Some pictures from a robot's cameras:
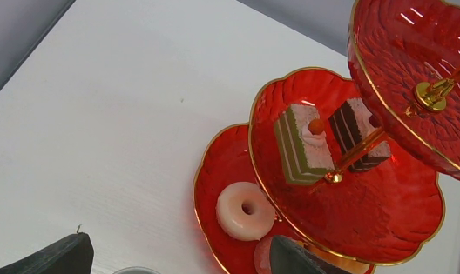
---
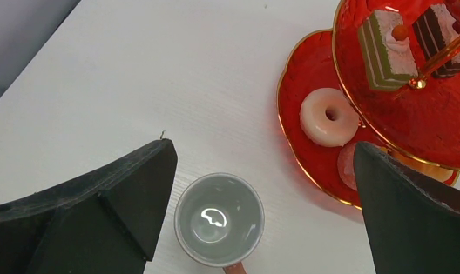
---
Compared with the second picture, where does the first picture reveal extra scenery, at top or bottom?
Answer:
top
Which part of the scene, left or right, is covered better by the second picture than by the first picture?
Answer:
left
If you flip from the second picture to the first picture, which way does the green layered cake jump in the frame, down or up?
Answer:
down
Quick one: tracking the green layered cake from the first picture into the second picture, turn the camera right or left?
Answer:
right
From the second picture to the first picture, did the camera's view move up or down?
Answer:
up
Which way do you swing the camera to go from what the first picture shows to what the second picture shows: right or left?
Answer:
left
